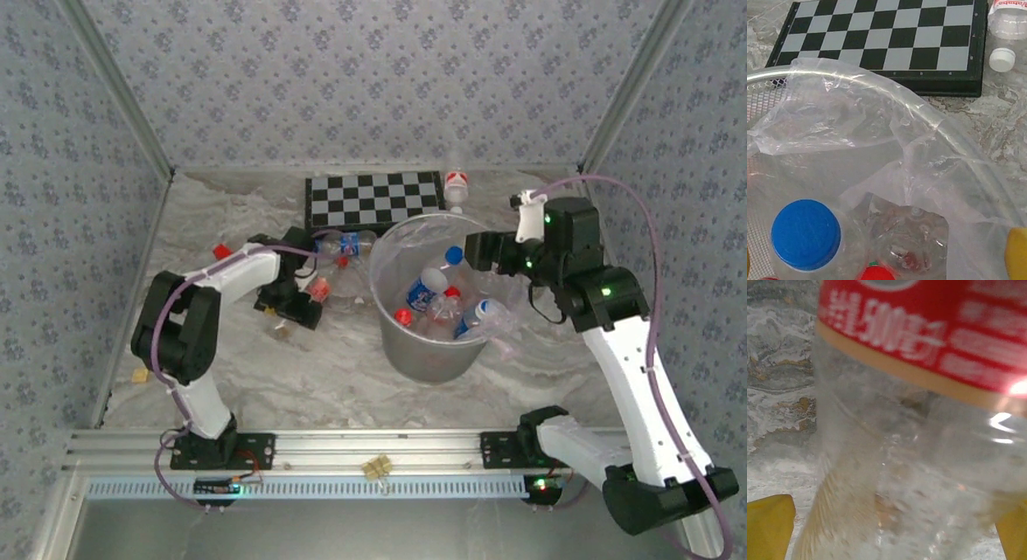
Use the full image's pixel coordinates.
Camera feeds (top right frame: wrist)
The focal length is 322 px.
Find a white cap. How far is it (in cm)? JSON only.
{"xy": [1003, 59], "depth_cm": 41.6}
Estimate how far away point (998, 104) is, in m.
0.44
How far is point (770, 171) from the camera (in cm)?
25.8
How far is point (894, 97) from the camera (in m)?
0.16
